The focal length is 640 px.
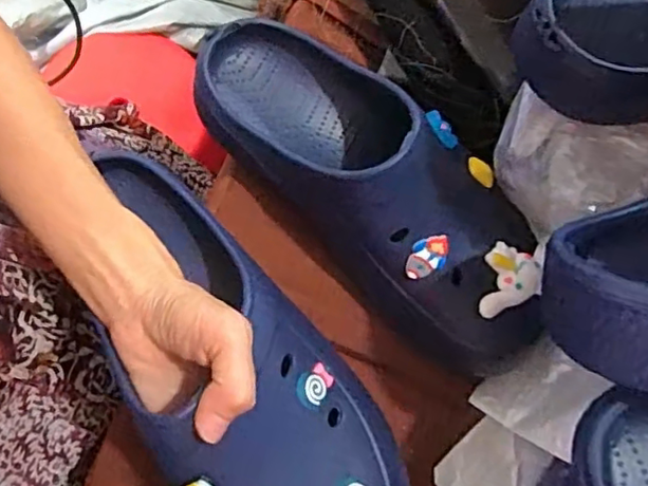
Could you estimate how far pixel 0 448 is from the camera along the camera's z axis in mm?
449

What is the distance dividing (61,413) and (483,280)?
12.24 inches

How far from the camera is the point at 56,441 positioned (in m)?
0.454

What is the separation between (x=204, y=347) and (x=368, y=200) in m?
0.121

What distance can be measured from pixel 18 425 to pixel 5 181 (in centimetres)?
21.3

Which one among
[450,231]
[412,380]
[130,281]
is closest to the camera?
[130,281]

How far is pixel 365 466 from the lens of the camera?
36.2cm

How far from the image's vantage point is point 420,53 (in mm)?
422

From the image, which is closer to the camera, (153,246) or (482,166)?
(153,246)

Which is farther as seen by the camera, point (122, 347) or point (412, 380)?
point (412, 380)

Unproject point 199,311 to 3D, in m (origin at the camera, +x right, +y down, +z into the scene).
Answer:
(-0.061, 0.033, 0.313)

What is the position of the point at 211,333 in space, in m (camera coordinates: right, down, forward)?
(-0.054, 0.042, 0.306)

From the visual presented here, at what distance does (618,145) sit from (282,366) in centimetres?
20.3

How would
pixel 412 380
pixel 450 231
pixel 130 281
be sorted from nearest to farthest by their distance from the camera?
pixel 130 281 → pixel 450 231 → pixel 412 380

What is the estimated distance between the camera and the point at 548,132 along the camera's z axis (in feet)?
1.155

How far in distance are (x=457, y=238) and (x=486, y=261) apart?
0.024 metres

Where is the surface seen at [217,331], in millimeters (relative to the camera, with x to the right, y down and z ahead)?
(-51, 41, 307)

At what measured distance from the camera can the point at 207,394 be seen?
11.77 inches

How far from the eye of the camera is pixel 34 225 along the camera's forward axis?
1.112 ft

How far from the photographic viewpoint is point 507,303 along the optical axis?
386mm

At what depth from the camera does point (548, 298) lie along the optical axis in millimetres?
291

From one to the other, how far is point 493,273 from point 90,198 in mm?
231
